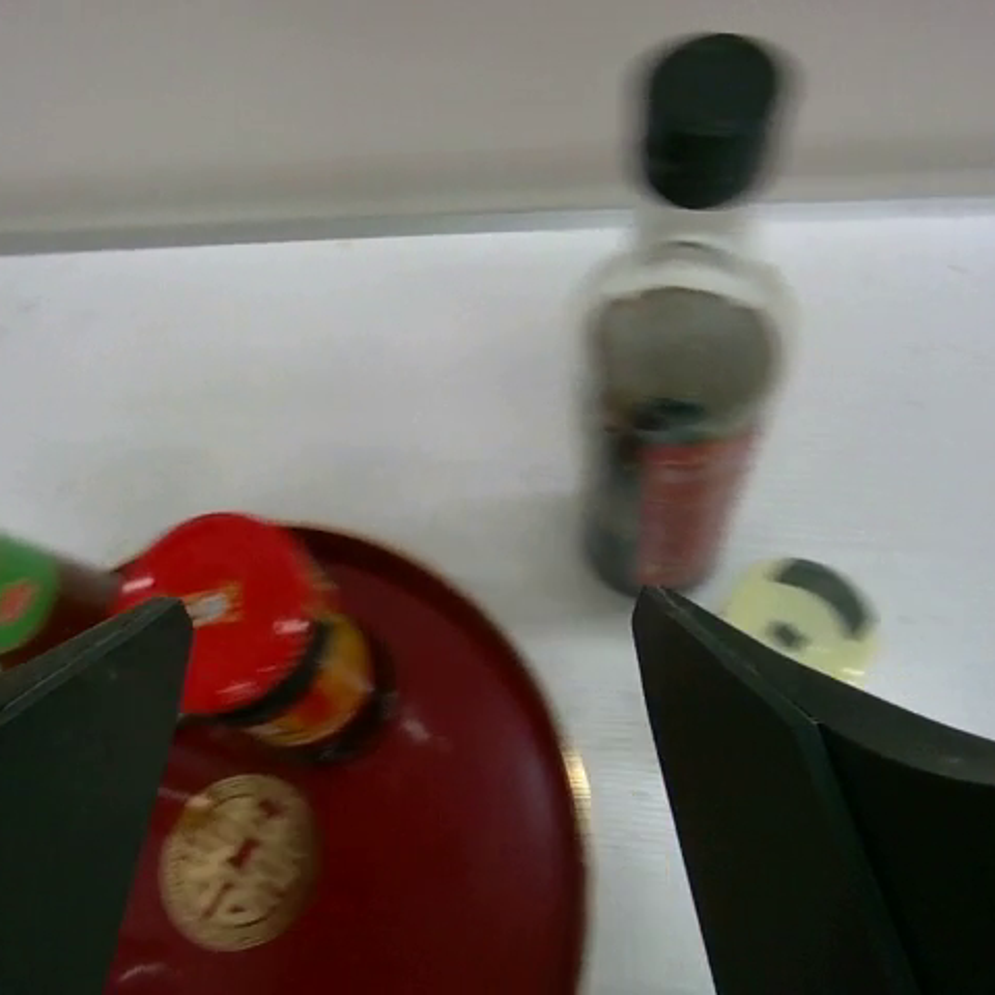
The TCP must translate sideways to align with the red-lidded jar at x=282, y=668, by 4 centimeters to the left.
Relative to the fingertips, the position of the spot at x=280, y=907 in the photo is lower.
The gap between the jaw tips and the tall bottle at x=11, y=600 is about 18 centimeters.
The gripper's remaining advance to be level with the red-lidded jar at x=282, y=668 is 4 centimeters.
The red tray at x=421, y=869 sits 34 centimeters from the camera.
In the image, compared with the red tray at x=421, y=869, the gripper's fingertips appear higher.
